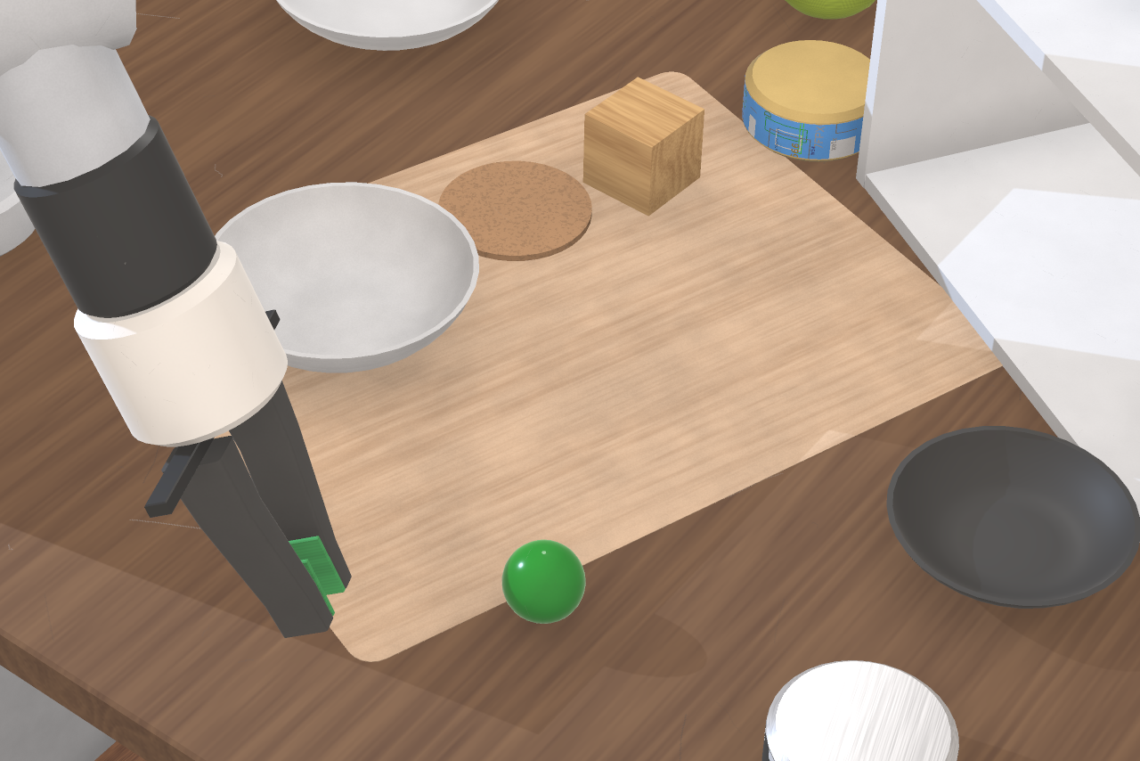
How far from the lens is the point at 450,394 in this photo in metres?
1.237

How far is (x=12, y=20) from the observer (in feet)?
2.653

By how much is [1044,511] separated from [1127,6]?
25.7cm

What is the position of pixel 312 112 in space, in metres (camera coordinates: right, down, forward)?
(-0.157, -0.163, 1.424)

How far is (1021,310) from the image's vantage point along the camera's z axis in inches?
50.42

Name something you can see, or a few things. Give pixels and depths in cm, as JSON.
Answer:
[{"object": "cube", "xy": [643, 145], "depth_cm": 132.4}, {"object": "coaster", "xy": [519, 209], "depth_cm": 134.9}]

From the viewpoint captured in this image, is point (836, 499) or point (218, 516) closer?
point (218, 516)

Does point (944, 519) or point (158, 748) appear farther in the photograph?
point (944, 519)

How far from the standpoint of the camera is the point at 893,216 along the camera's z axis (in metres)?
1.347

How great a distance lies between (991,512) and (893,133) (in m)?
0.280

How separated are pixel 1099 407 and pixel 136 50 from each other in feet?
2.108

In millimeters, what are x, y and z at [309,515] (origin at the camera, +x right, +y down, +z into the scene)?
(-108, 56, 965)

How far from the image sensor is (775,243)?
52.59 inches

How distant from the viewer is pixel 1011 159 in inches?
54.44

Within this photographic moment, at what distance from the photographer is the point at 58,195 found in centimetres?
84.8

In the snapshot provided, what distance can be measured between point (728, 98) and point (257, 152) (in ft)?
0.954

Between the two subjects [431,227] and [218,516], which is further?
[431,227]

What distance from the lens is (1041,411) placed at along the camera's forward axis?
48.47 inches
